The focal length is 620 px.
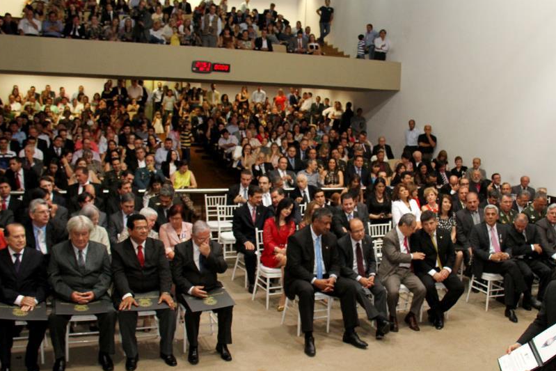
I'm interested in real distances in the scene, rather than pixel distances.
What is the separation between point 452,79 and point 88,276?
28.5ft

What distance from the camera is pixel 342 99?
1641cm

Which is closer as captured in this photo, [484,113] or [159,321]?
[159,321]

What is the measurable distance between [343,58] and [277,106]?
3359 mm

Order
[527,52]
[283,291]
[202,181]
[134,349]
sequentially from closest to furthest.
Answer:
[134,349]
[283,291]
[527,52]
[202,181]

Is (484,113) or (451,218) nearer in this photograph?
(451,218)

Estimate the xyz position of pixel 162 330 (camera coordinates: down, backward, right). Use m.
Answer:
(1.08, -4.60, -0.86)

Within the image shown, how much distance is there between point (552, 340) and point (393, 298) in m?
2.72

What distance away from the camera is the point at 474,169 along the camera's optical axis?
995 cm

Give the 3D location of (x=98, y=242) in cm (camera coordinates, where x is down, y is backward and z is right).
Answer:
(45, -485, -140)

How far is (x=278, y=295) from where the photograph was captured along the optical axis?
639cm

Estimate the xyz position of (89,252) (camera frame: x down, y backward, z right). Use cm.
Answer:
(50, -462, -140)

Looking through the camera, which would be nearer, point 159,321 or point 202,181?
point 159,321

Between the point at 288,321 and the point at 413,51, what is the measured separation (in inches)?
336

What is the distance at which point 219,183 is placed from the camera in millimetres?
11659

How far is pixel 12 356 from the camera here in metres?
4.64

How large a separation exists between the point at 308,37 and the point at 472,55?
461 centimetres

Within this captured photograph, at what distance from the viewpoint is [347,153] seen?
448 inches

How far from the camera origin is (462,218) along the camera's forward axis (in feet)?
22.1

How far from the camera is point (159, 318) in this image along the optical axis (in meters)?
4.59

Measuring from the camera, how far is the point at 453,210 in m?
8.13

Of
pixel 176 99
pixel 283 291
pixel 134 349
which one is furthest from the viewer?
pixel 176 99

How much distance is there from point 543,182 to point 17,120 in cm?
886
